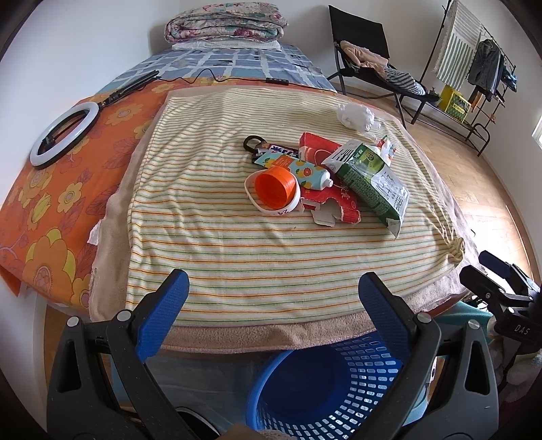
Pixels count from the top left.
1. Distance of the fruit-print tube @ (311, 176) relative to the blue basket @ (337, 372)?
Options: 97cm | 45cm | 21cm
45cm
2. Distance of the striped towel @ (253, 268) relative to the orange cup @ (275, 183)?
Options: 5cm | 9cm
9cm
3. In the real world, how wide is the orange cup?
Options: 1cm | 5cm | 3cm | 2cm
5cm
4. Can you tell how far the striped towel @ (253, 268) is from the camera?
Options: 10cm | 21cm | 87cm | 43cm
21cm
